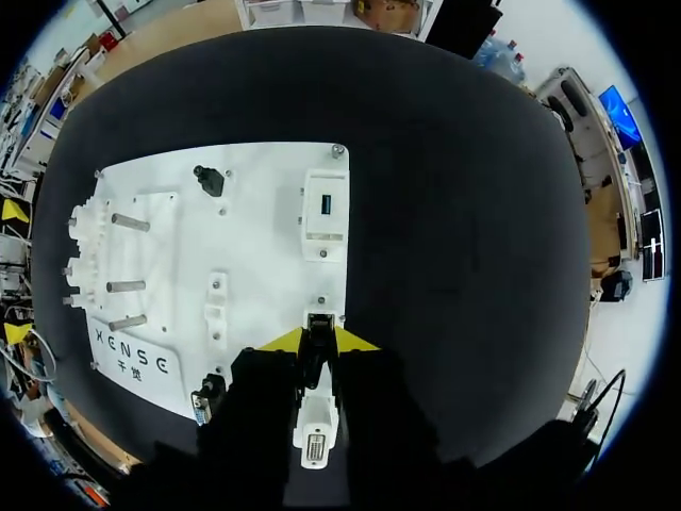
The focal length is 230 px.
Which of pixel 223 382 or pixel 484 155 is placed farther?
pixel 484 155

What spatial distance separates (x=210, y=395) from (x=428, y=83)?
0.350 metres

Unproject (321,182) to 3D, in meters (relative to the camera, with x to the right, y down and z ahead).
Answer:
(-0.004, -0.043, 0.141)

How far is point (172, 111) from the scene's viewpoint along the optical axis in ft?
0.556

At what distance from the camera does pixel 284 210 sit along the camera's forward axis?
158 mm

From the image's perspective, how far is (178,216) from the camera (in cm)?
15.4

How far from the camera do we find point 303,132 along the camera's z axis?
0.171 metres

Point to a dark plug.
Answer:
[317, 352]

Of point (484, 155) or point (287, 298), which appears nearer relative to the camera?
point (287, 298)

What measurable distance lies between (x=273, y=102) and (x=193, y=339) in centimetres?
21.8

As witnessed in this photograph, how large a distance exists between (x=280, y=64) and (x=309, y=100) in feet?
0.238

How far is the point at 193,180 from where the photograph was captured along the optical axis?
158 millimetres

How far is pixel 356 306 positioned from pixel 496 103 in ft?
1.010

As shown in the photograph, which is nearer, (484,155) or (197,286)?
(197,286)

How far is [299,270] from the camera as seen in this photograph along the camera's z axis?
154 mm

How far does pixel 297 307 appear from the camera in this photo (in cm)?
15.2

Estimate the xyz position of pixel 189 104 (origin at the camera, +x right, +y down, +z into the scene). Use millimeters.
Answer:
(-149, -156, 171)

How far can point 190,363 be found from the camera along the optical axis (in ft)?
0.471
